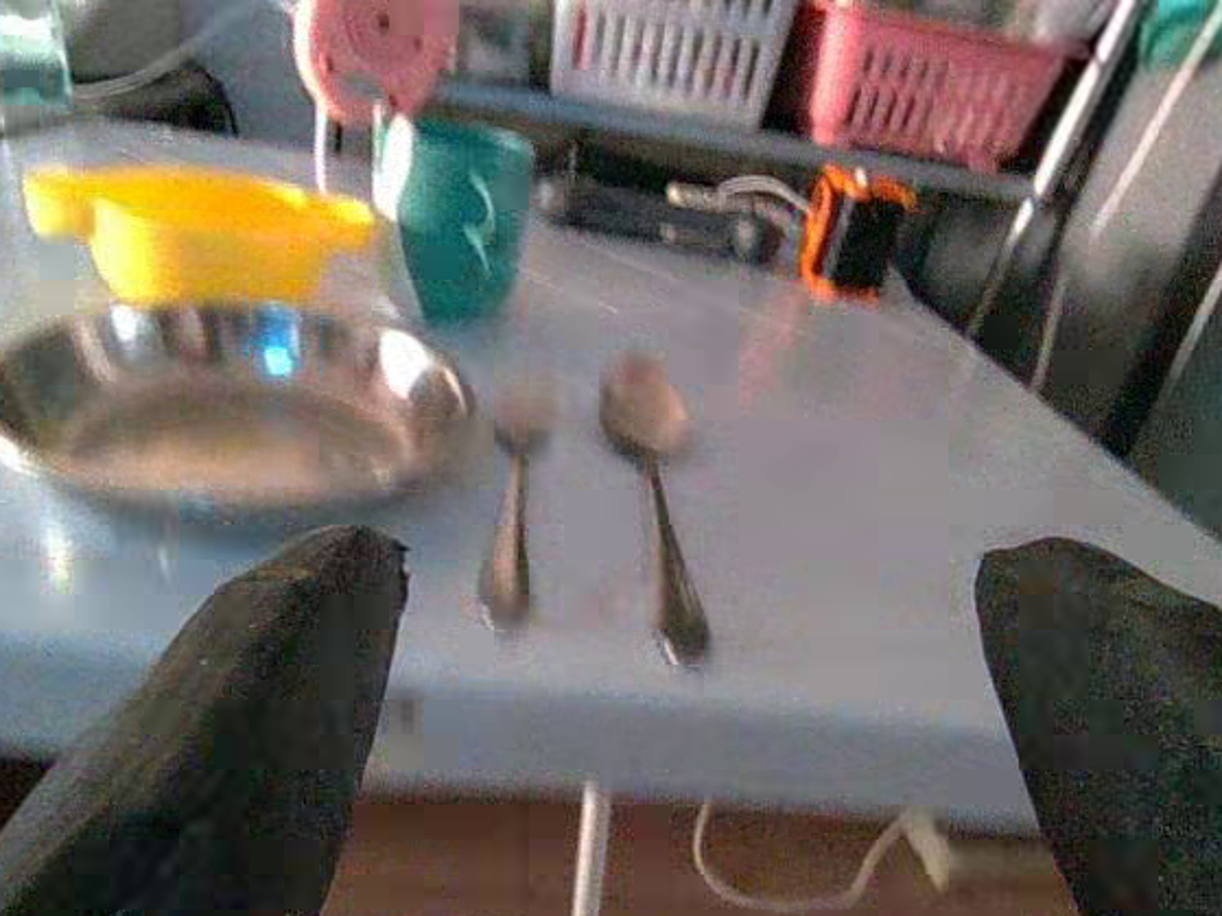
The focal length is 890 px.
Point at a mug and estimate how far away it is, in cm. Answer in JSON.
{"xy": [451, 184], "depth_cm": 41.9}
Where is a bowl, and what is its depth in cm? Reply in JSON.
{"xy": [213, 409], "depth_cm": 33.3}
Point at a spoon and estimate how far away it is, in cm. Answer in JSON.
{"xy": [645, 416], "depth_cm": 38.0}
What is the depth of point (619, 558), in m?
0.293
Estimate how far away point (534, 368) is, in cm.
43.2
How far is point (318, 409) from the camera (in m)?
0.345
